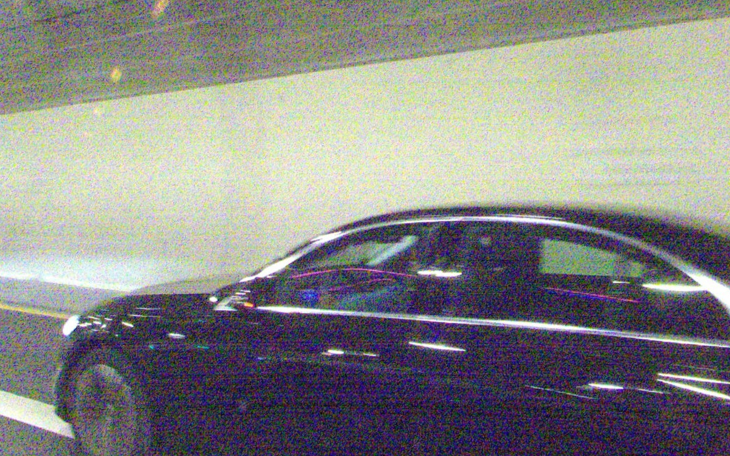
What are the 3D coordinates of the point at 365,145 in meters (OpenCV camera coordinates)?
(0.00, -1.00, 7.39)

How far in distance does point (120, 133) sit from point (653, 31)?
7.71 m

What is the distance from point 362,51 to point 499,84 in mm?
1659

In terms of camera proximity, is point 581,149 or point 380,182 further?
point 380,182

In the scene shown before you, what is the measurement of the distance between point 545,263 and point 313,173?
216 inches

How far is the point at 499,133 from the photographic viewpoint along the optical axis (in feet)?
21.6

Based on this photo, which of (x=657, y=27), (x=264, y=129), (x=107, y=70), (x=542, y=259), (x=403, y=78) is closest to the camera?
(x=542, y=259)

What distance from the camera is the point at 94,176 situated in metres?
9.90

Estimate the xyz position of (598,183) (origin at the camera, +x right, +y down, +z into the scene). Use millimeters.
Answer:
(2364, -444, 6170)

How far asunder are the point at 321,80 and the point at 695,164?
13.8ft

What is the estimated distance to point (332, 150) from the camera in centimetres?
762

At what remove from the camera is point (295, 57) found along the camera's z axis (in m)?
7.47

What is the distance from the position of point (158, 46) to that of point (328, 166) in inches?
125

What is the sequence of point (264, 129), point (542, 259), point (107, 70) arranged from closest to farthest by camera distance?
point (542, 259) < point (264, 129) < point (107, 70)

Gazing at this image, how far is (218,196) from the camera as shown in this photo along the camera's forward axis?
340 inches

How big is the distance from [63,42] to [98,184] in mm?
2306

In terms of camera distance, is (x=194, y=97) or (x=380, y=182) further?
(x=194, y=97)

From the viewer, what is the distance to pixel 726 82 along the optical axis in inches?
217

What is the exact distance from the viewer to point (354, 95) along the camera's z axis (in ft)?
23.9

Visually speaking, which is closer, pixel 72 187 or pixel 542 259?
pixel 542 259

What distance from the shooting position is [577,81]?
6.08 metres

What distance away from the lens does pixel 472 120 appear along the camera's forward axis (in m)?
6.66

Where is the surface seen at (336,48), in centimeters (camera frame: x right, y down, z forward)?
(-35, -211, 714)
